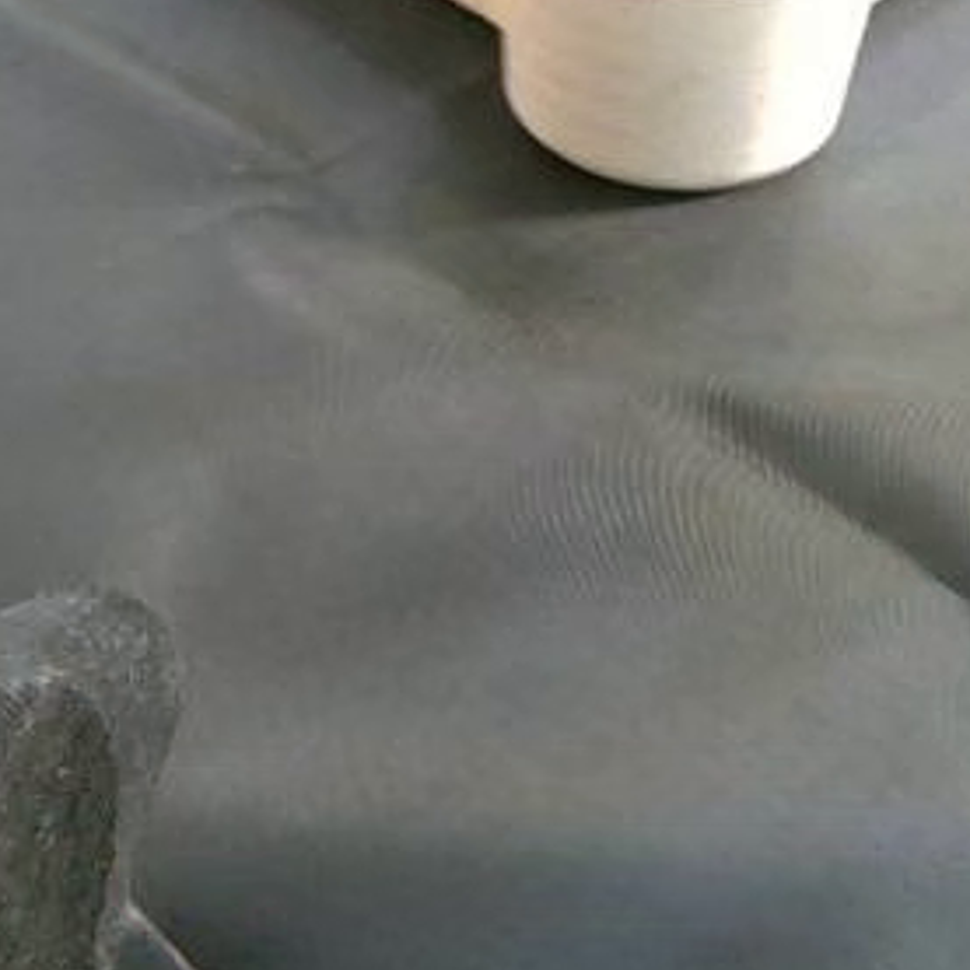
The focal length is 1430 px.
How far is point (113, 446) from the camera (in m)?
0.19
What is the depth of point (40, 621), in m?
0.09
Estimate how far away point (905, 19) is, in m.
0.26
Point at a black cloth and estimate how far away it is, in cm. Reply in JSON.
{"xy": [618, 548], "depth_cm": 17.8}
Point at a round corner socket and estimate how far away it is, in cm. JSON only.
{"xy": [663, 75], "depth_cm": 20.7}
